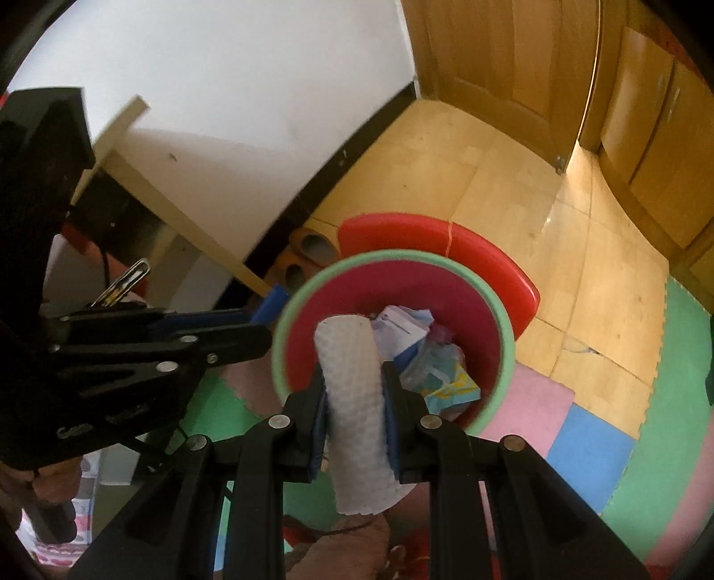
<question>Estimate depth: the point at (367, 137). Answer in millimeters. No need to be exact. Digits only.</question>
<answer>1074</answer>
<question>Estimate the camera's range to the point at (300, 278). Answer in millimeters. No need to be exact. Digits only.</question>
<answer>884</answer>
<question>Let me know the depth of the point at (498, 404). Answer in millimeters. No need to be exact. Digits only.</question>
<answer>212</answer>
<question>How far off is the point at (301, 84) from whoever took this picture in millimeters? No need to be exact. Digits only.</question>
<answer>687</answer>
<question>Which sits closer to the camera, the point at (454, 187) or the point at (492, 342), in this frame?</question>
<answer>point at (492, 342)</answer>
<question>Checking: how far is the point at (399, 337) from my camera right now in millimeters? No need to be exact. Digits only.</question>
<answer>369</answer>
